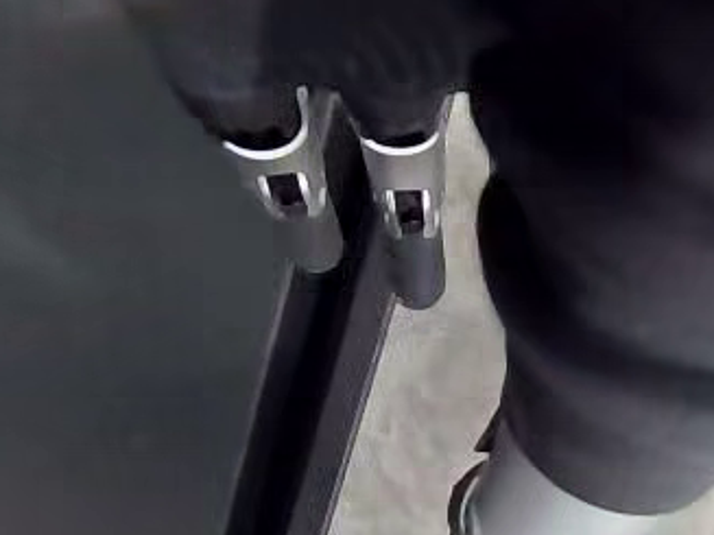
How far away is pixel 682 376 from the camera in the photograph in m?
0.056

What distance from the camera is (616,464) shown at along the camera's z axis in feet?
0.218

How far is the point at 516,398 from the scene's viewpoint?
76 mm

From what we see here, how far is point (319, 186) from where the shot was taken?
0.149 metres

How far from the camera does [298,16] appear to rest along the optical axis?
7.6cm

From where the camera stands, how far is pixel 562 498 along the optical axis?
0.250ft

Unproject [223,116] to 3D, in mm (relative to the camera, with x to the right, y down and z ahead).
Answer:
(-20, -23, 118)

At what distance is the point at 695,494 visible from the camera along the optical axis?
0.229 ft

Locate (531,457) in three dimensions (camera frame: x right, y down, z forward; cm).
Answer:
(2.1, 2.3, 7.7)

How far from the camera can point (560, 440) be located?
0.070 metres

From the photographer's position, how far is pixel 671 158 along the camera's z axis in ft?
0.154

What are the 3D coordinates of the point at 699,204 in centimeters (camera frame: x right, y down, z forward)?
(2.5, -0.5, 4.7)
